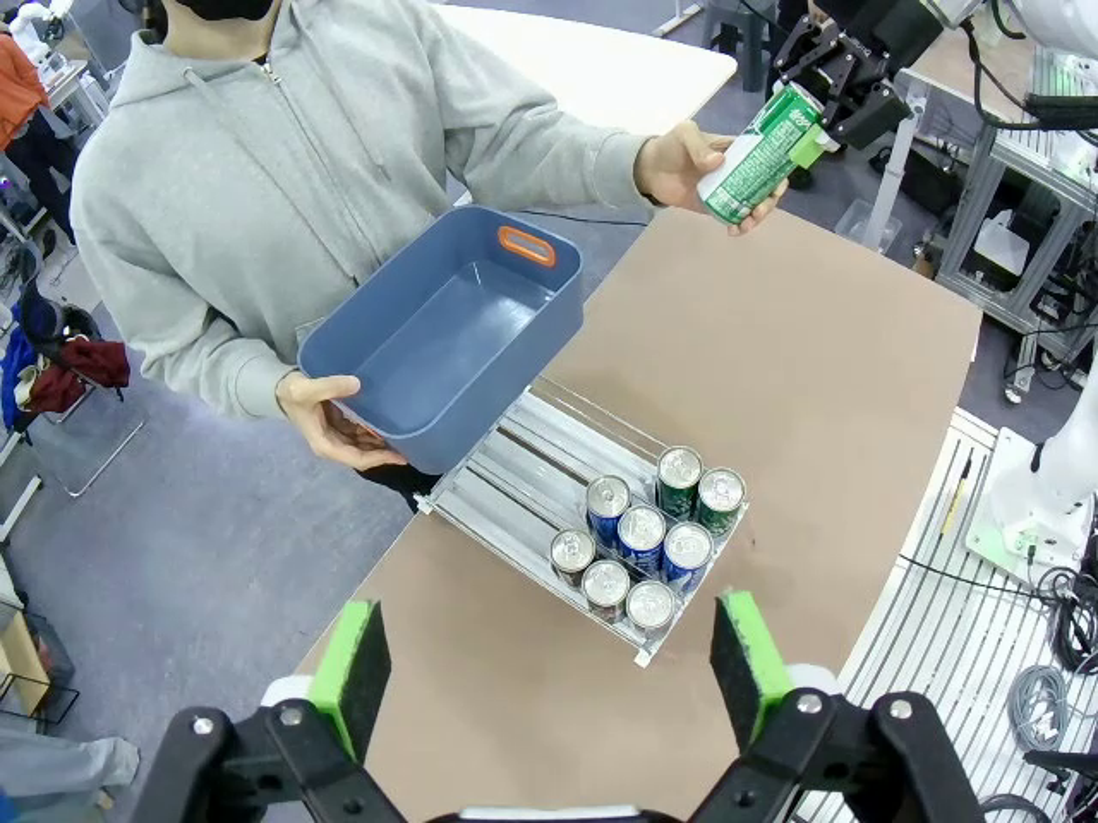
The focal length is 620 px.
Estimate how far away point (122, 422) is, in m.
2.159
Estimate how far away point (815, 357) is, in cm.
87.5
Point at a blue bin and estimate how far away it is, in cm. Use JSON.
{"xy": [464, 318], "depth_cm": 73.0}
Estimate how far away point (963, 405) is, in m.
1.705
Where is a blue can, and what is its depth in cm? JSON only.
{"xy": [608, 492], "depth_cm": 67.9}
